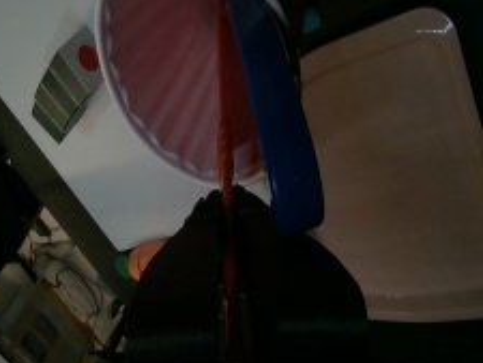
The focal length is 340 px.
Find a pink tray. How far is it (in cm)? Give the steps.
Position in the image: (396, 129)
Endpoints: (383, 21), (412, 320)
Size in pixels = sqrt((412 - 383)**2 + (320 - 21)**2) = 300 px
Real size ~ 21.9 cm
Depth = focal length * real size / size in pixels = 340 * 21.9 / 300 = 24.8 cm
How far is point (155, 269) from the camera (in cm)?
8.6
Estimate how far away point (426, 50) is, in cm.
20.0
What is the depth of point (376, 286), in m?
0.319
